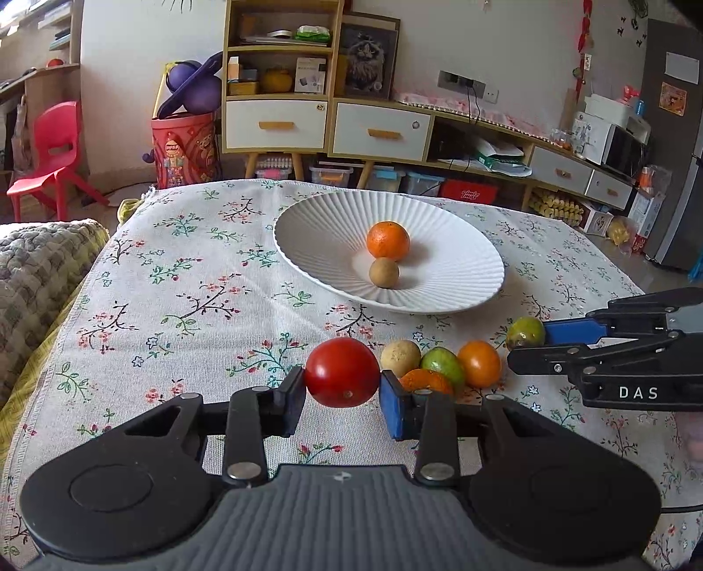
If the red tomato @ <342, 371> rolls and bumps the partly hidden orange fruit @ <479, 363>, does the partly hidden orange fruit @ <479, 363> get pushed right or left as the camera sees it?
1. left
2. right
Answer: 2
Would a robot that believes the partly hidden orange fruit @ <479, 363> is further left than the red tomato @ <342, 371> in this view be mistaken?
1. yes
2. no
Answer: 1
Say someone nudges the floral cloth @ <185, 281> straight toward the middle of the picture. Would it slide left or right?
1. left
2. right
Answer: 2
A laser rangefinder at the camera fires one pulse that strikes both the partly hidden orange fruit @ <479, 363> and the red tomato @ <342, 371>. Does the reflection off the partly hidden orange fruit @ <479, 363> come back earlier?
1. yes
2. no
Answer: 2
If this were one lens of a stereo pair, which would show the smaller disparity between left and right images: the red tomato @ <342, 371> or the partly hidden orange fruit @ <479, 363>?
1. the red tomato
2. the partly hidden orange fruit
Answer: 2
